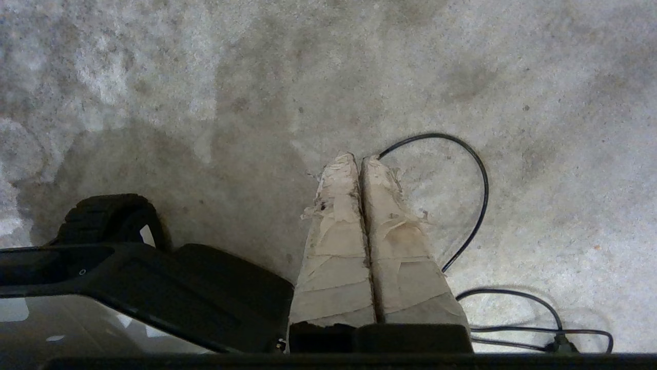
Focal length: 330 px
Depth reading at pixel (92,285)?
approximately 262 millimetres
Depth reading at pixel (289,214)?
approximately 502 millimetres
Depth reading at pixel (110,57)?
approximately 430 millimetres
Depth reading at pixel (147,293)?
approximately 289 millimetres
